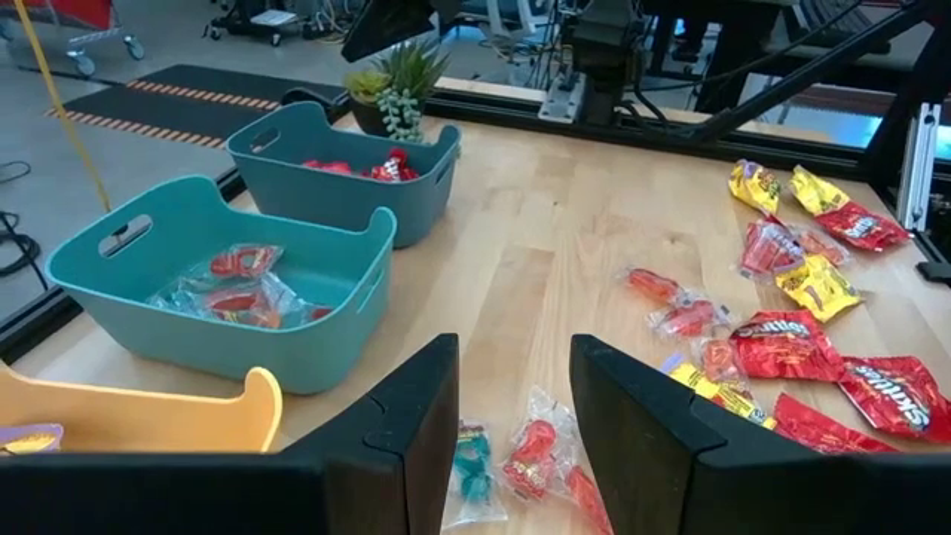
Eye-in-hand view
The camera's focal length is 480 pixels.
(1) To drag a selection box from the center of the yellow packet at pixel [818, 287] to the center of the red packet at pixel [889, 385] in top-origin pixel coordinates, would the y displacement be negative or positive?
Options: positive | negative
Solution: positive
(2) Suppose a hand presses on the camera-view right side of the yellow packet at pixel [818, 287] and shoves it sideways; will the yellow packet at pixel [818, 287] go toward the gripper or away from the gripper?
Options: away from the gripper | toward the gripper
Solution: toward the gripper
(3) After mirroring the image top-to-bottom, is the smooth teal plastic bin at pixel [332, 266] on the left or right side?
Options: right | left
Solution: left
